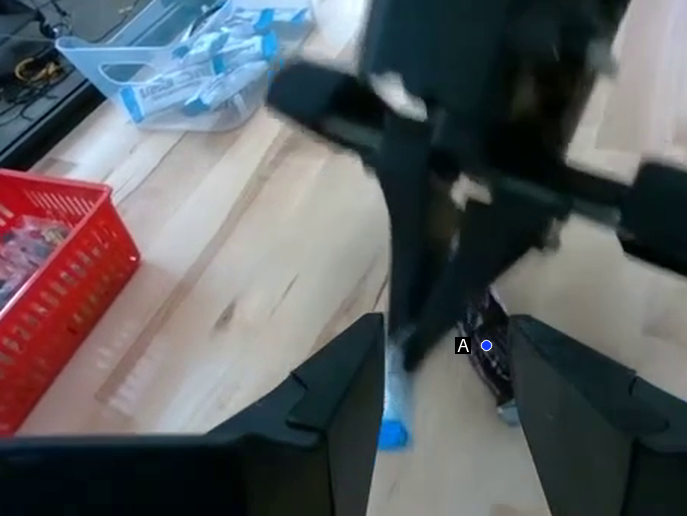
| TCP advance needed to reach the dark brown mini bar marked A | 107mm |
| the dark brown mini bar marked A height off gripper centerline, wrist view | 67mm down |
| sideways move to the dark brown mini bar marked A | 29mm right |
